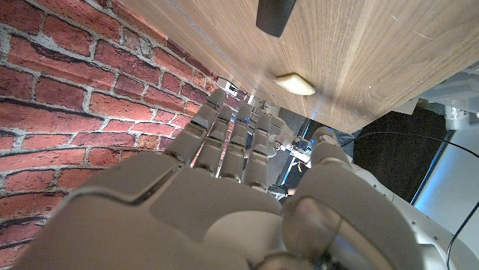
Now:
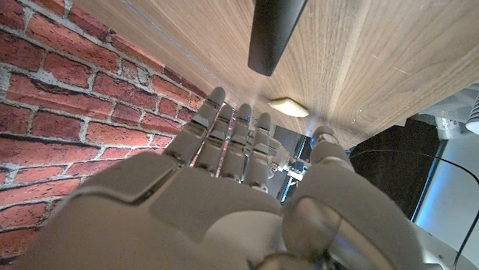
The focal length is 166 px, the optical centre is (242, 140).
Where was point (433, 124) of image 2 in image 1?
[442, 113]
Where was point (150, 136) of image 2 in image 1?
[153, 111]
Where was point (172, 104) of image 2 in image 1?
[175, 79]
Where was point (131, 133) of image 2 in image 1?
[134, 107]
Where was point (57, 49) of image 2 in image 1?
[56, 12]
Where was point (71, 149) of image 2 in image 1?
[75, 119]
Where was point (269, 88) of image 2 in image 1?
[275, 63]
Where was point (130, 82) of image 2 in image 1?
[132, 53]
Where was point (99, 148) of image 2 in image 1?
[103, 119]
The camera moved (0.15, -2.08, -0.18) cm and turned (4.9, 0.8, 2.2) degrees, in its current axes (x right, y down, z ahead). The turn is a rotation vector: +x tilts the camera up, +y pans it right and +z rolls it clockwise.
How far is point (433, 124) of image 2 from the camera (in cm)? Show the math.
In image 1: (442, 113)
Lens distortion: small
Corrected for the turn = (442, 113) rotated by (-4.9, -0.8, -2.2) degrees = (433, 120)
Parallax in y = 120 − 124 = -4 px, too small to triangulate
Estimated depth ≈ 153.7 cm
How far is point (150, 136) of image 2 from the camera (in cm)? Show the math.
In image 1: (153, 111)
Lens distortion: small
Corrected for the turn = (153, 111) rotated by (-4.9, -0.8, -2.2) degrees = (150, 129)
Parallax in y = 129 − 136 = -7 px, too small to triangulate
Estimated depth ≈ 65.1 cm
